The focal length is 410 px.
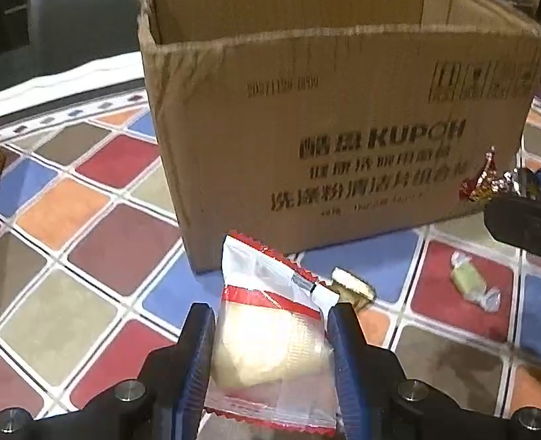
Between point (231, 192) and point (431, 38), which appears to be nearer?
point (431, 38)

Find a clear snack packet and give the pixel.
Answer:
[276,345]

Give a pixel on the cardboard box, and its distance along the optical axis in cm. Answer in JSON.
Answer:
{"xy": [342, 106], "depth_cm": 18.9}

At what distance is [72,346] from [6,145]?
0.29 meters

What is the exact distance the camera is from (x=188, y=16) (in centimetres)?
26.9

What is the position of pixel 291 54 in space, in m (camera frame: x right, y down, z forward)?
(0.009, -0.070, 0.164)

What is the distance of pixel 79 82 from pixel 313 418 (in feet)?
1.71

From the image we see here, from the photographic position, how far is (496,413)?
183 millimetres

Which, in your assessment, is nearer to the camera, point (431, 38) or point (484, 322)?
point (431, 38)

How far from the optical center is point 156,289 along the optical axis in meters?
0.25

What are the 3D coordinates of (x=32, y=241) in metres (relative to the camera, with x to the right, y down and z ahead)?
(-0.187, 0.017, 0.282)

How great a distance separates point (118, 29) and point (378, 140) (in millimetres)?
857

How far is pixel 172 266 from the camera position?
26.5 centimetres

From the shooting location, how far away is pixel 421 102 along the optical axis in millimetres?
197

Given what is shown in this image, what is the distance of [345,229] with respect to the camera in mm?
259

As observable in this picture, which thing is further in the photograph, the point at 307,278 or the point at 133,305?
the point at 133,305

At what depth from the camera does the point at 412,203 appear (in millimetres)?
258

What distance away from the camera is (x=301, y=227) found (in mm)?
248

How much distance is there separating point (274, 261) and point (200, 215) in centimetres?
9.4
